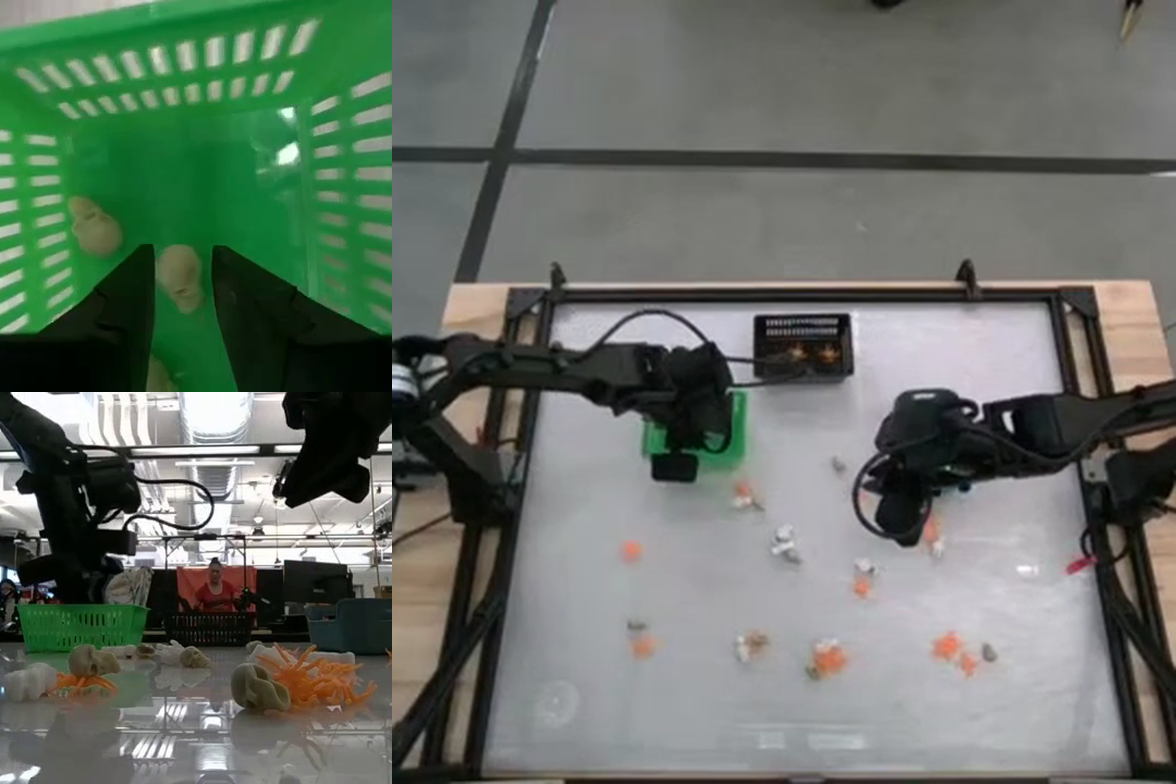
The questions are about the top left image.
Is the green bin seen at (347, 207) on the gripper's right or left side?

right

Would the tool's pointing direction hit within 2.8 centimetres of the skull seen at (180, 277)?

yes

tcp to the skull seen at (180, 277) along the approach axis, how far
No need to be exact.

approximately 1 centimetre

